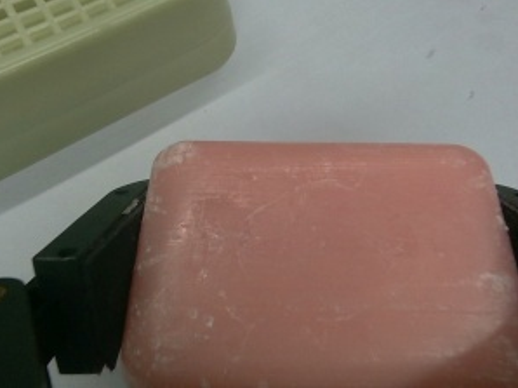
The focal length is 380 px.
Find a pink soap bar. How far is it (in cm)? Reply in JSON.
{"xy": [325, 277], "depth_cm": 6.5}
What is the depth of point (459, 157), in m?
0.076
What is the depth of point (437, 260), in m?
0.067
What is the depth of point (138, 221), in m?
0.076
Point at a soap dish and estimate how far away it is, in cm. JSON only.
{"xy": [47, 51], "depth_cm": 9.9}
